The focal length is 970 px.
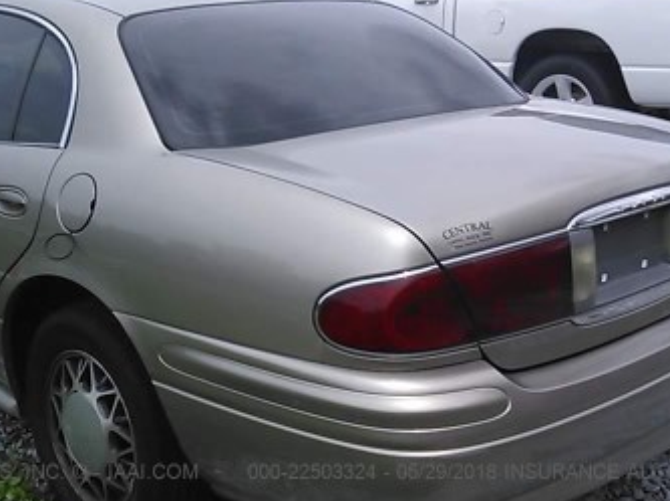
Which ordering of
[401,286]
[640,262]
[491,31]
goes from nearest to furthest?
[401,286], [640,262], [491,31]

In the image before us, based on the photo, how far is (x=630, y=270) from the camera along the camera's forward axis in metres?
2.40

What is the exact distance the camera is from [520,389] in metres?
2.11

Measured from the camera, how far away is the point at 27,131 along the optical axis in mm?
2788

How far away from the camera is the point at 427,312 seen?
2015 millimetres

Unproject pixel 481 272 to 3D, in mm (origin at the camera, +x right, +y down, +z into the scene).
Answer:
(303, 46, 2072)

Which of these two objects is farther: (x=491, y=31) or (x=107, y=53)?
(x=491, y=31)

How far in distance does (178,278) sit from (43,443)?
35.9 inches

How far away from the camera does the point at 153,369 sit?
2324 millimetres

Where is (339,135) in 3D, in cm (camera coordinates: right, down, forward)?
(1, -31, 260)

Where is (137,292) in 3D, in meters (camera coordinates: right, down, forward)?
(-0.48, 0.10, 2.32)

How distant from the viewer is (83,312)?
253 centimetres

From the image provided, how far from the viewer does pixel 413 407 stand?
1.99m

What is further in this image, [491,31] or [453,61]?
[491,31]

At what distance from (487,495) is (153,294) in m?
0.87

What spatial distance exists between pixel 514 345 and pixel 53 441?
1392 millimetres

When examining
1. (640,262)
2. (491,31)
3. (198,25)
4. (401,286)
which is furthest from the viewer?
(491,31)

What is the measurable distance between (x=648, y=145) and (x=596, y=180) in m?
0.40

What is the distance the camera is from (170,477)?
7.96 ft

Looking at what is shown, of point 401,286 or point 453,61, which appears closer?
point 401,286

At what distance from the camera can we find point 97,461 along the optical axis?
2585 mm

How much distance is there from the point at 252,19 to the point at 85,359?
1.19 m

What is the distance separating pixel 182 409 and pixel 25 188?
32.5 inches
